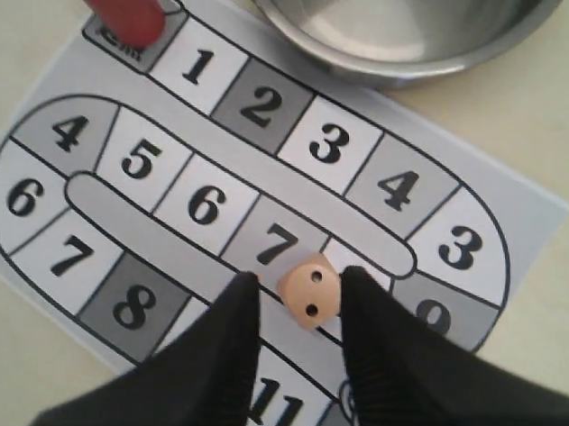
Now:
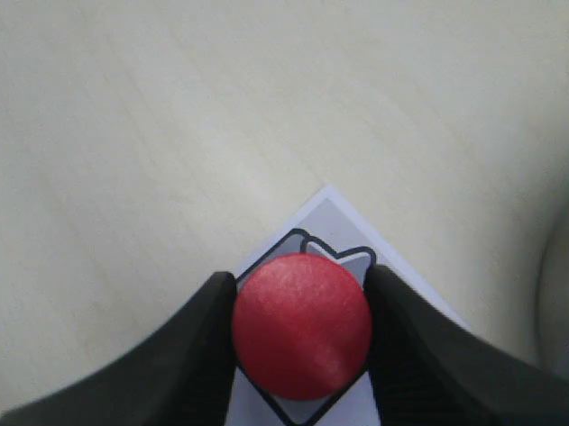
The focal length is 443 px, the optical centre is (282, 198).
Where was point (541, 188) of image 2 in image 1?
out of view
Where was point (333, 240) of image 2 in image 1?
out of view
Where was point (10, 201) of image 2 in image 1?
out of view
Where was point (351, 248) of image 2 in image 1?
out of view
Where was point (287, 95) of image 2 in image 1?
out of view
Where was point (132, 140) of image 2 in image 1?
out of view
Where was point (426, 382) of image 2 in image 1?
on the gripper
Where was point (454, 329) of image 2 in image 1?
on the gripper
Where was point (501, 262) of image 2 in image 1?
out of view
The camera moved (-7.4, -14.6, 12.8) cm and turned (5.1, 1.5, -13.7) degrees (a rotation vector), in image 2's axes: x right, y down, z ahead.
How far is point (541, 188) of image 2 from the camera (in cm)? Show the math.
Same point in image 1: out of view, so can't triangulate
Depth by eye: about 17.0 cm
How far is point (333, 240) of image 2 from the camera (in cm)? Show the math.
Same point in image 1: out of view, so can't triangulate
Depth by eye: about 16.5 cm
